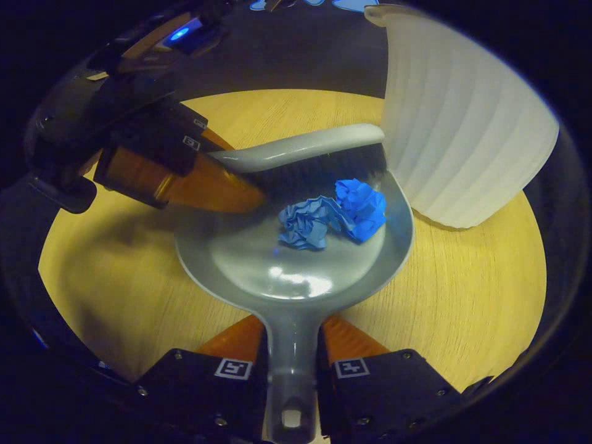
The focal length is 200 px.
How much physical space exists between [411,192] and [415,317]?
0.498 feet

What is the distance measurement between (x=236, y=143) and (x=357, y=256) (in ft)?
0.983

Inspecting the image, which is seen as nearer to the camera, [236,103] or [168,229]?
[168,229]

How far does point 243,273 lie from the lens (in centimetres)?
16.5

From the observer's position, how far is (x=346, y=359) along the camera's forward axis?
6.9 cm

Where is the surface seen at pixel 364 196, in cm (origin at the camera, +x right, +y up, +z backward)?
(6.5, 2.8, -17.7)

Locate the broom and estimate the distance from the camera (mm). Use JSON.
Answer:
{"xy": [304, 150], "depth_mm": 142}

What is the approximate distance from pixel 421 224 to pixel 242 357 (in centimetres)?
24.7

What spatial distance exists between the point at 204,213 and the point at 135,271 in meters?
0.160

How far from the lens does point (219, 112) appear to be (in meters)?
0.420

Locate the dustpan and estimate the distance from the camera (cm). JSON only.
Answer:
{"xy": [292, 264], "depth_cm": 17.0}

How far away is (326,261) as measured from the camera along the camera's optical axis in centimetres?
17.0

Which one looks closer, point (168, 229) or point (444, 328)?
point (444, 328)

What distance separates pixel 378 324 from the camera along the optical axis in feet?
0.520

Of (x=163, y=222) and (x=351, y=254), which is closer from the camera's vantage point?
(x=351, y=254)

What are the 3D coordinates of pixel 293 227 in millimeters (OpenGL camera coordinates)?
(-2, -6, -179)

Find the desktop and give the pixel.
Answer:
(484, 296)

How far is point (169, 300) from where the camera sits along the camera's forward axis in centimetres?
18.2

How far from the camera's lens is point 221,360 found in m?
0.066

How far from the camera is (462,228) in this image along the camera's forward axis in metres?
0.208
